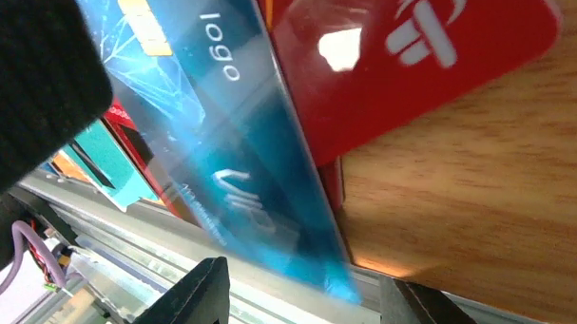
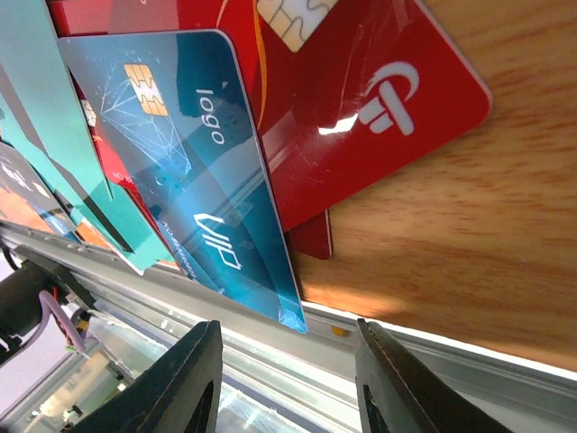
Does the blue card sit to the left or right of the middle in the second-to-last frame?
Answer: Left
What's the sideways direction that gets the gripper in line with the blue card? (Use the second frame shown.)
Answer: Left
